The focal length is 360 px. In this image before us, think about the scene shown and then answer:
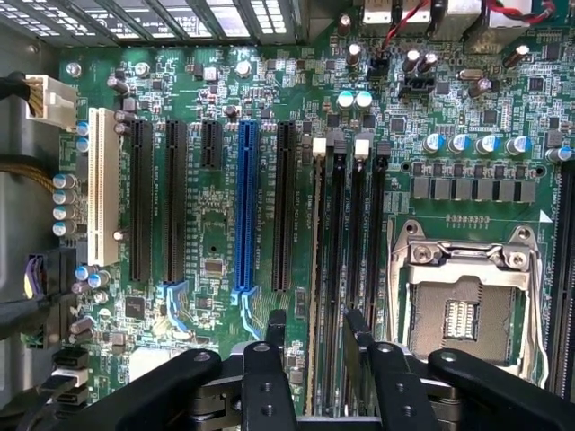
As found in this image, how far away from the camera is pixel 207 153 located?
7.39 inches

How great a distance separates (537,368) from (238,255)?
16.5cm

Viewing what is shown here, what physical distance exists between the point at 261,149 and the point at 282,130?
0.017m

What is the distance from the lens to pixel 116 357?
0.690 ft

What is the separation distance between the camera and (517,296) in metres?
0.179

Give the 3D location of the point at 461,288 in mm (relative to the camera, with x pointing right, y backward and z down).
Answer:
(90, -182, 36)

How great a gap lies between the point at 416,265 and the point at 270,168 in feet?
0.301

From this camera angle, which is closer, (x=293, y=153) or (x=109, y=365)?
(x=293, y=153)

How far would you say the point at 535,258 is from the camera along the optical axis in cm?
17.6

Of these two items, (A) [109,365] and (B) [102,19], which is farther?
(A) [109,365]

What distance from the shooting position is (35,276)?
176 mm

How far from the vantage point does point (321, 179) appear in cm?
18.4

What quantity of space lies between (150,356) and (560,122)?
0.250m

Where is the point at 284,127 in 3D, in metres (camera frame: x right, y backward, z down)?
(-0.001, -0.183, -0.048)

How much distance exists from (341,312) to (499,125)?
0.126 metres

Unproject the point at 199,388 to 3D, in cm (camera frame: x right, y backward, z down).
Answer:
(-2.3, -9.5, 4.6)

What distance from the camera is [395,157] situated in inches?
7.27

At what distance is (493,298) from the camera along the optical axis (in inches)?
7.10

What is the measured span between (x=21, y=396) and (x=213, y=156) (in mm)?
177

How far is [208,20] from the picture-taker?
0.550ft

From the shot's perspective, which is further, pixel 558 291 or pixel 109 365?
pixel 109 365
